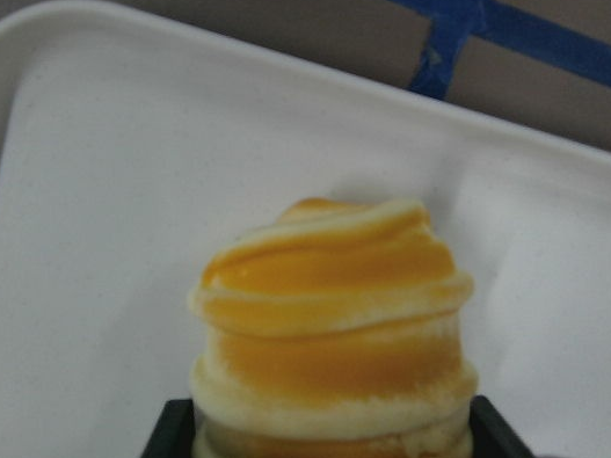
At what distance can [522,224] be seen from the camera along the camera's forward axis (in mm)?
144

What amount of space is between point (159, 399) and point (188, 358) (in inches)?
0.56

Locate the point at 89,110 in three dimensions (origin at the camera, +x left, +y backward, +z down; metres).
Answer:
(0.054, -0.134, -0.030)

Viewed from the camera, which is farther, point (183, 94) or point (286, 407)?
point (183, 94)

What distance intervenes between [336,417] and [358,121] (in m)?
0.072

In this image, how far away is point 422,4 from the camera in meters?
0.136

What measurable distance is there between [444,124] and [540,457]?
0.319 feet

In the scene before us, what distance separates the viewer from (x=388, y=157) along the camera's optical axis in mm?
139

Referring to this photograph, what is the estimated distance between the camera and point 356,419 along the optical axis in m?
0.105

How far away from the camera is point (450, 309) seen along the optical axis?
118 millimetres

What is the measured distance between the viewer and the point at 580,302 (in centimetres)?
14.8

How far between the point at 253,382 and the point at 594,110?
111 millimetres

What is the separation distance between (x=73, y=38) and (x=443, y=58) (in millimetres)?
92

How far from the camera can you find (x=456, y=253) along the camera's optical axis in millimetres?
144

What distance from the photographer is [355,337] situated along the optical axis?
0.108 metres

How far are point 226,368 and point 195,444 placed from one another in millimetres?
24

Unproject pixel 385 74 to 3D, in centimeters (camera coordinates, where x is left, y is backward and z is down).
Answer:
(-2.0, -13.8, -3.9)

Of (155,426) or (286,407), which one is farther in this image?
(155,426)

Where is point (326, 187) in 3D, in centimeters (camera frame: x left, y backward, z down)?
(-0.5, -13.9, -1.1)

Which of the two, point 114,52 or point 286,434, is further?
point 114,52

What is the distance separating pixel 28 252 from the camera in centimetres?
13.8
